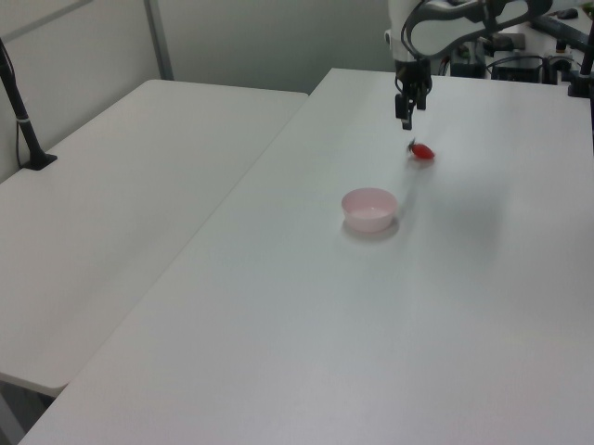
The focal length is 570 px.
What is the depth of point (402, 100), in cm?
123.0
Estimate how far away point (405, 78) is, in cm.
122.5
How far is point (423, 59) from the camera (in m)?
1.206
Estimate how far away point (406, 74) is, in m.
1.216
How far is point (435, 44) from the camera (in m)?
1.030
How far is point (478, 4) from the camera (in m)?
0.963
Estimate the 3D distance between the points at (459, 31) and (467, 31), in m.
0.013
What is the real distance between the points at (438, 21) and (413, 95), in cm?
26.0
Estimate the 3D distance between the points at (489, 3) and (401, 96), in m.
0.305
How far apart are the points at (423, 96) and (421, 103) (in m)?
0.019
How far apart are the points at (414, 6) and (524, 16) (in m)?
0.233
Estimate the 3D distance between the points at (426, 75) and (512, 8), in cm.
29.5
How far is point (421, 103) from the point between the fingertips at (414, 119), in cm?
4.5
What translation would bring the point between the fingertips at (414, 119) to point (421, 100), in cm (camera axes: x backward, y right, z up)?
-0.4, 1.8, 4.5
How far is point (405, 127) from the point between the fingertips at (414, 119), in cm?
5.3
